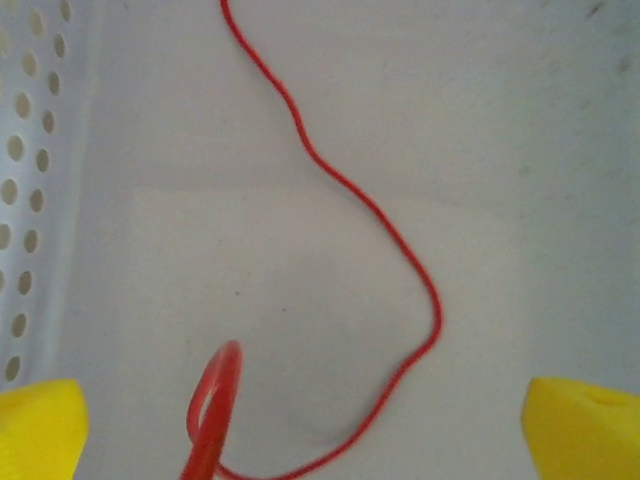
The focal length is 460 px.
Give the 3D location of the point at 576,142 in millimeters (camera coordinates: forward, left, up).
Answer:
(192, -106, 41)

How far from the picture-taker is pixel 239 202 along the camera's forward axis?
18.1cm

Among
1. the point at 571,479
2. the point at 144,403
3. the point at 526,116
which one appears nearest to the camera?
the point at 571,479

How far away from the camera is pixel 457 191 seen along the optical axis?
0.19 meters

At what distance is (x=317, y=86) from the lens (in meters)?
0.19

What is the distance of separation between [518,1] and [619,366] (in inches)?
6.15

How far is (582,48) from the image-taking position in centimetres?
19.6

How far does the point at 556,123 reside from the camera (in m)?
0.19

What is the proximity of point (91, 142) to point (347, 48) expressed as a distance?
112 mm

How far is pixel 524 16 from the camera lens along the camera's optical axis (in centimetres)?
19.6

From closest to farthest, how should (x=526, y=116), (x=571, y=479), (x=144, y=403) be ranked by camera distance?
(x=571, y=479) < (x=144, y=403) < (x=526, y=116)

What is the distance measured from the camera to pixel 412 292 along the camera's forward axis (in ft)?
0.60

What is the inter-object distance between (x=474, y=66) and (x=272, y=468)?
0.18 metres

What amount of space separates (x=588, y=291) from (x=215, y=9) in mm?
191

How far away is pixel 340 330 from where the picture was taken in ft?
0.59

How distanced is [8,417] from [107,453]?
113mm

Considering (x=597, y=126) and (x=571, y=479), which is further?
(x=597, y=126)

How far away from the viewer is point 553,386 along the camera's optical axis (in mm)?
87

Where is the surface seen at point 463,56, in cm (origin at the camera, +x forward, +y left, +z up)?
(19.3, -6.1, 7.8)

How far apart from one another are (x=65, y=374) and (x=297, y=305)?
92 mm

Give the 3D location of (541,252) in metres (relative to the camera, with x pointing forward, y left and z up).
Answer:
(0.186, -0.089, -0.005)
